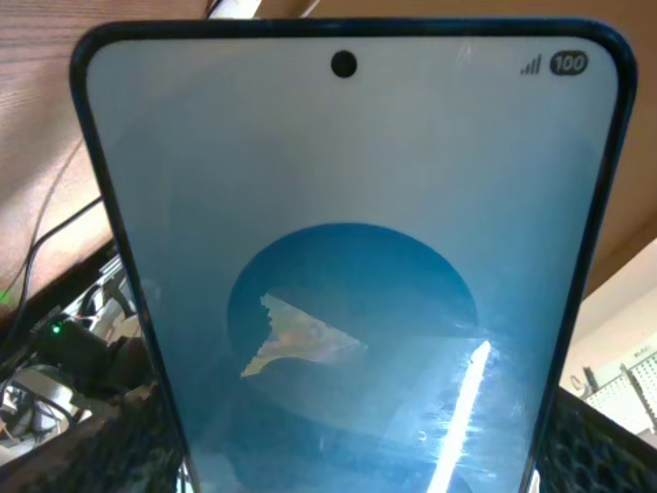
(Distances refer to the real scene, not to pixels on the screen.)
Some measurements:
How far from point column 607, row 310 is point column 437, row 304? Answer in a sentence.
The distance from point column 437, row 304 to point column 607, row 310 is 281.3 centimetres.
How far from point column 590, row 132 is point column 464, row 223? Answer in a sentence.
The distance from point column 464, row 223 to point column 590, row 132 is 2.2 centimetres.
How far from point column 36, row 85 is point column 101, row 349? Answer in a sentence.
The distance from point column 101, row 349 to point column 36, row 85 is 32.3 centimetres.
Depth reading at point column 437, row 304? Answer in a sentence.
From the lens, point column 437, row 304 is about 7.5 centimetres away.
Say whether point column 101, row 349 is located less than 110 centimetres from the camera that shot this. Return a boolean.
true
